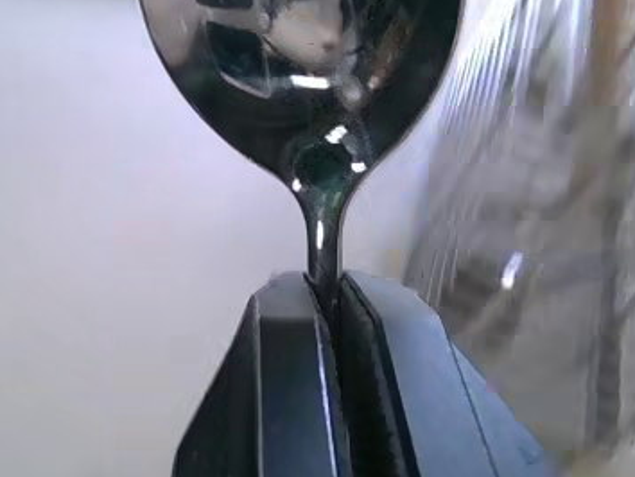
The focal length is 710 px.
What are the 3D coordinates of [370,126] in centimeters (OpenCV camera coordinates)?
(0.8, -1.7, 11.1)

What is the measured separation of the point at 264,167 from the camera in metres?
0.110

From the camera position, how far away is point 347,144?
110 mm

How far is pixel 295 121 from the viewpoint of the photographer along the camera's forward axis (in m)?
0.110

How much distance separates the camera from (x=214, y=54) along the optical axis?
110 millimetres

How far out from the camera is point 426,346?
2.94 inches

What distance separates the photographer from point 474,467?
0.064 meters

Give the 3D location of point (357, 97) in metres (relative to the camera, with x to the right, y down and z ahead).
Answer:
(0.006, -0.022, 0.110)

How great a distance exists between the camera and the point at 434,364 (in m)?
0.073

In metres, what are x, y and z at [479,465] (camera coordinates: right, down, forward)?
(0.014, 0.020, 0.064)

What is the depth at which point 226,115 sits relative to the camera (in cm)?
11.0

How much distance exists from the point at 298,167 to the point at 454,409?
5.1cm

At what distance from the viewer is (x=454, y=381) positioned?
7.1 cm
